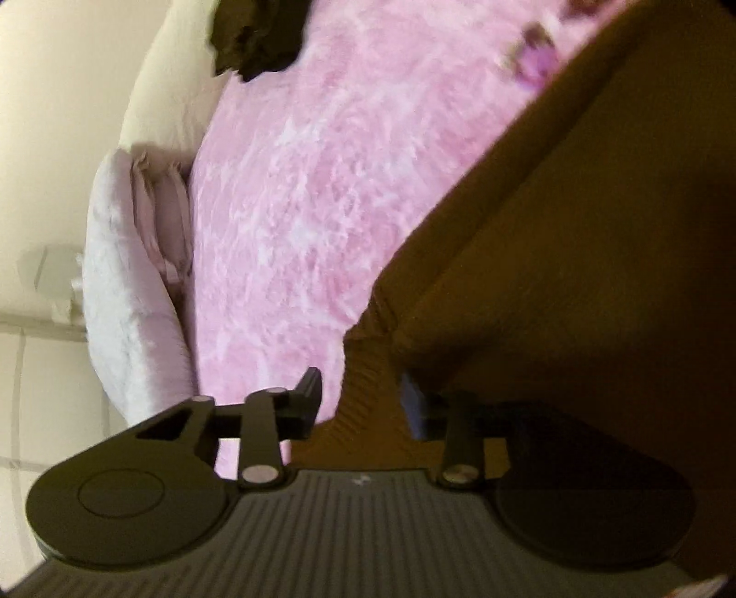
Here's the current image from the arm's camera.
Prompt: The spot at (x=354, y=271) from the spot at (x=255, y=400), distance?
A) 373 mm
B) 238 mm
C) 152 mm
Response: C

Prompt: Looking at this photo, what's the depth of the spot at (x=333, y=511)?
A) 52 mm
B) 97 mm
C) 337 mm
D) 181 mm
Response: A

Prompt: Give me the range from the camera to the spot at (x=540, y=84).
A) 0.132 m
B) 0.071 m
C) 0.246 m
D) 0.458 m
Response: A

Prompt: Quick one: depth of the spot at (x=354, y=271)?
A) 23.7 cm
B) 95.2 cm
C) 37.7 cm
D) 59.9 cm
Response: A

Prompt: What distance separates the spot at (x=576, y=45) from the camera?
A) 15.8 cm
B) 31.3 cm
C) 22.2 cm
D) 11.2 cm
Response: D

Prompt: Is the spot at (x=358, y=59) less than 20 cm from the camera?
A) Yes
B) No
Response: B

